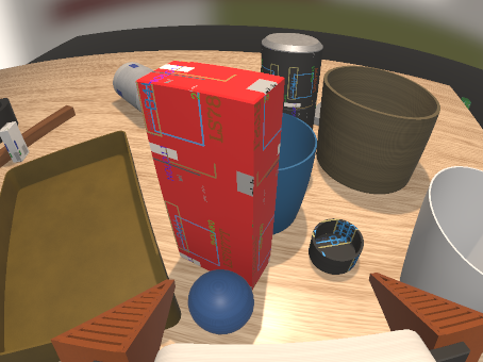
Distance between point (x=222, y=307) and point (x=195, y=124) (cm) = 10.2
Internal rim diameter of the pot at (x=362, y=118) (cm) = 11.5
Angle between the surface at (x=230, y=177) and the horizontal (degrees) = 90
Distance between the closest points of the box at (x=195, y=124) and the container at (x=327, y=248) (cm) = 3.2
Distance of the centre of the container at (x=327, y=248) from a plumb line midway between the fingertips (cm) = 8.8
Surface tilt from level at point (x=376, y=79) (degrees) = 89
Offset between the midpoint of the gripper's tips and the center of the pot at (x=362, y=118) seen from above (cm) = 22.9
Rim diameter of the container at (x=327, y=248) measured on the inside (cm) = 3.8
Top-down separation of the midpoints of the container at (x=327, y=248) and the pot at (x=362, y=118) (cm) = 14.2
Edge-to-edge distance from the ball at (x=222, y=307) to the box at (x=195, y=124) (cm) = 0.5
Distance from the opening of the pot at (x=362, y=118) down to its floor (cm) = 8.5
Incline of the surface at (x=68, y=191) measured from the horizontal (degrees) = 0
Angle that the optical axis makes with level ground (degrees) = 42
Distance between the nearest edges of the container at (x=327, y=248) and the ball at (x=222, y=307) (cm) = 5.9
